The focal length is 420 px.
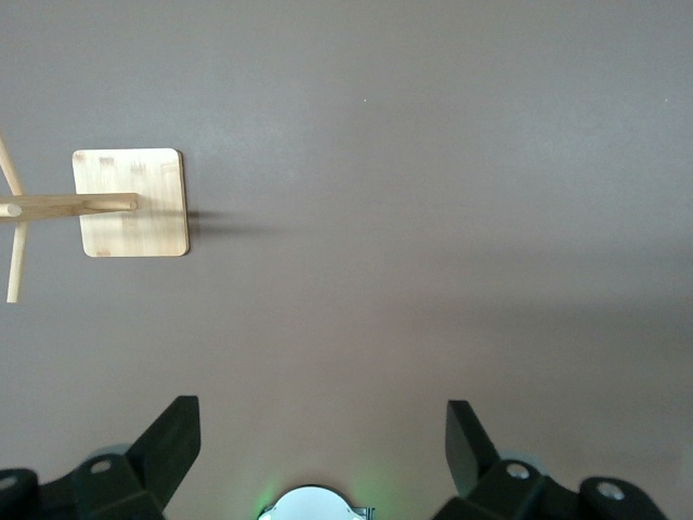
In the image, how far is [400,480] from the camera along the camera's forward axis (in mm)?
717

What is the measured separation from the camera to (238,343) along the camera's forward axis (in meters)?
0.675

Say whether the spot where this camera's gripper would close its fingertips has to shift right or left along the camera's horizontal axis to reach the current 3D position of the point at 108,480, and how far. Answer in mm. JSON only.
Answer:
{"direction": "left", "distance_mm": 48}

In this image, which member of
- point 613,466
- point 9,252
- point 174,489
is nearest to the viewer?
point 174,489

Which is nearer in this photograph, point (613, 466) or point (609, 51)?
point (609, 51)

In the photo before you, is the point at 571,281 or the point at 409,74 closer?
the point at 409,74

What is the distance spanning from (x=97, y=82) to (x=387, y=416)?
676 mm

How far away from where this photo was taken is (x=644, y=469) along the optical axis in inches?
27.87

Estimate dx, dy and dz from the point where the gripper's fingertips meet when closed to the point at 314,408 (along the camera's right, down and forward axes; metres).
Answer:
(-0.048, 0.177, 0.530)

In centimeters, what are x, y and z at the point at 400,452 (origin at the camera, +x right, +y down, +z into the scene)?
(8.5, 31.7, 70.7)

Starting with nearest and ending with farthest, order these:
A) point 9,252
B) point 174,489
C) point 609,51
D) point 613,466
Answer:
point 174,489
point 609,51
point 9,252
point 613,466

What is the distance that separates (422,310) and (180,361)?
0.401m

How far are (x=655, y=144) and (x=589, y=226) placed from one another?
0.148 metres

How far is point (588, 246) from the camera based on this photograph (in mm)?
640

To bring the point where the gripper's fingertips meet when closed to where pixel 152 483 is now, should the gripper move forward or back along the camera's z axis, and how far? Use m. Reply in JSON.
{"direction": "back", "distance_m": 0.047}

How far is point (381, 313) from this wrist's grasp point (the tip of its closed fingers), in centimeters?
50.2

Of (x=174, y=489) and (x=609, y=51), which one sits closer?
(x=174, y=489)

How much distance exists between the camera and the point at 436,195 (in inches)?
24.74

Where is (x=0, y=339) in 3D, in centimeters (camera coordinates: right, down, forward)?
(-56.9, 12.2, 67.8)

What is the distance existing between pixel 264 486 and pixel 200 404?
0.605 feet

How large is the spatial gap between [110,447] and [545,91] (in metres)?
0.895

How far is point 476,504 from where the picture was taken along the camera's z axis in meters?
0.092

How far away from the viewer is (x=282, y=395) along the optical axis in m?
0.690

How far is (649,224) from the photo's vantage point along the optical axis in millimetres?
633

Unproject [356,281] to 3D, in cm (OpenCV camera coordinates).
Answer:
(1.1, 2.5, 65.3)

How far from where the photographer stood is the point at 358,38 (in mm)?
589

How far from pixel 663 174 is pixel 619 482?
0.680 metres
